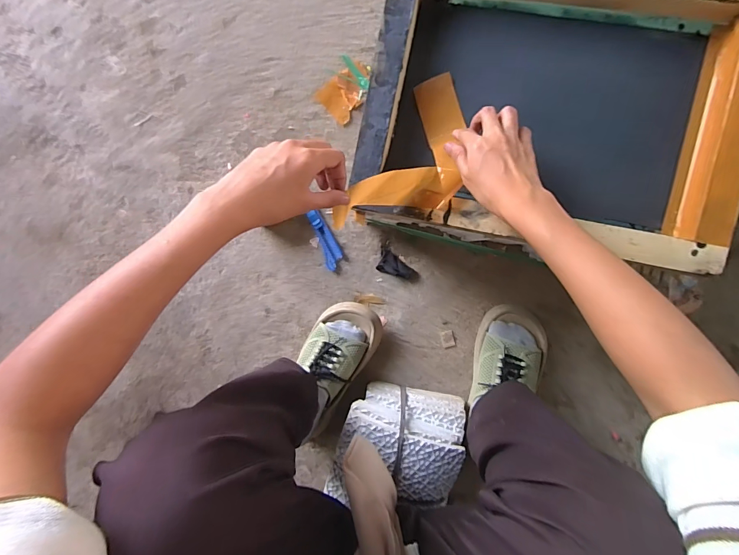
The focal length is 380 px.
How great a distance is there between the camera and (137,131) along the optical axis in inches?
26.56

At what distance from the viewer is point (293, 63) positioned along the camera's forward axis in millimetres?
640

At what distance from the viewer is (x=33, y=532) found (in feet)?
0.617

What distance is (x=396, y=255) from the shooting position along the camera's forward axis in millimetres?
645

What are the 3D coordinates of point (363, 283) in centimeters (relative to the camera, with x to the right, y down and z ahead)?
(-0.9, 0.9, 64.6)

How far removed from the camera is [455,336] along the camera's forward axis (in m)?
0.628

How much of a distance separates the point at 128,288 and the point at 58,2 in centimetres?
74.3

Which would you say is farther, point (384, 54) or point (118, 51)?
point (118, 51)

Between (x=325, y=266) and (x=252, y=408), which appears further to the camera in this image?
(x=325, y=266)

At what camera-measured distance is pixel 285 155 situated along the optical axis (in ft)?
1.073

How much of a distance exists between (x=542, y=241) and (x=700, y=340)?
127 millimetres

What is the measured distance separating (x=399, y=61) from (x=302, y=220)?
0.288 metres

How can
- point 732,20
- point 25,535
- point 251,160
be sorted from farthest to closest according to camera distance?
point 732,20 > point 251,160 > point 25,535

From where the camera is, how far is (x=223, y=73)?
2.141 feet

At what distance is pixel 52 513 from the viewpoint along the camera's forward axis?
0.196 metres

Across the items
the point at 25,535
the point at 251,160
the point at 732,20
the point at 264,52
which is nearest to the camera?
the point at 25,535

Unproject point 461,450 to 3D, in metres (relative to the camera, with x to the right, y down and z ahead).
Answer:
(0.126, 0.238, 0.528)

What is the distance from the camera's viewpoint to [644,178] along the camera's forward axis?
457mm

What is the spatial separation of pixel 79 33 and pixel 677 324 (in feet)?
3.136

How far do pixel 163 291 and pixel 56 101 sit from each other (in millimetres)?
655

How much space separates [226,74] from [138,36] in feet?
0.580

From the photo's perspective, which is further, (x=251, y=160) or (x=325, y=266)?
(x=325, y=266)

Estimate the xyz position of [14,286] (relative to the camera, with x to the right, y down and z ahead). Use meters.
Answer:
(-0.689, 0.017, 0.744)
